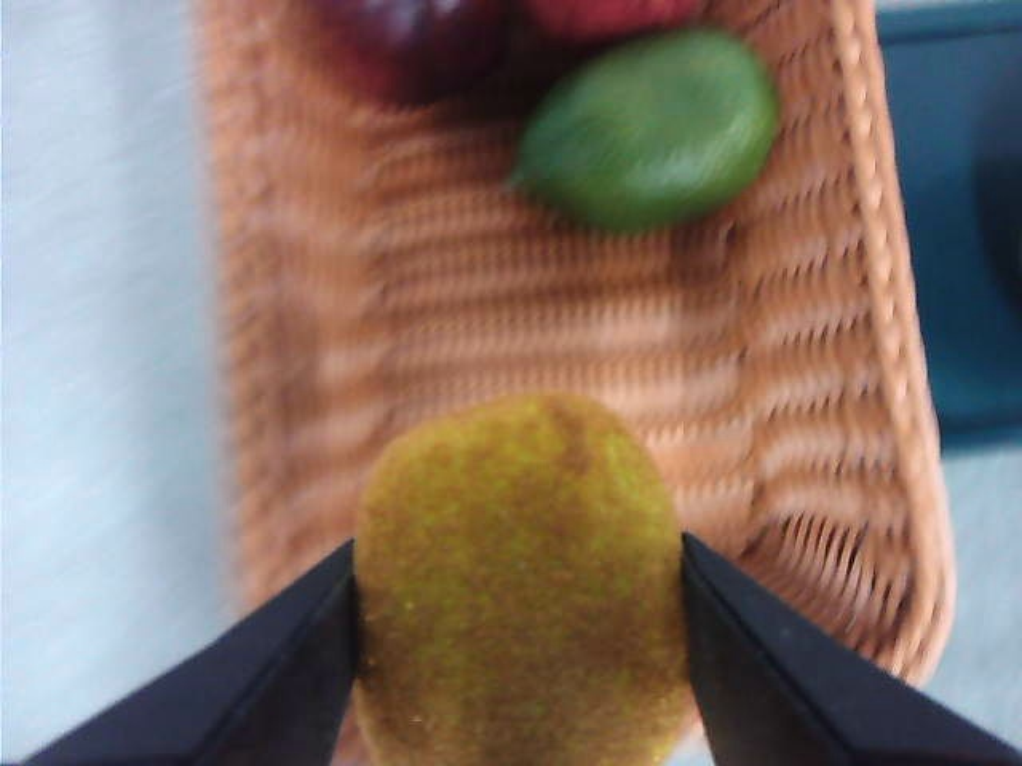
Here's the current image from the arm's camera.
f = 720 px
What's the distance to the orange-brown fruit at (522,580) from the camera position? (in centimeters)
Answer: 10.2 cm
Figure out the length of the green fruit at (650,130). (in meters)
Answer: 0.083 m
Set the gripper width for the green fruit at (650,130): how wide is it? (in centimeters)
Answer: 5.7 cm
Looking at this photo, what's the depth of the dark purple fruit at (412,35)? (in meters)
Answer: 0.225 m
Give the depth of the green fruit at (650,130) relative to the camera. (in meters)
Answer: 0.219 m
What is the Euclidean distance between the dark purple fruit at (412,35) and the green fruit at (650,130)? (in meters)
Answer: 0.079 m
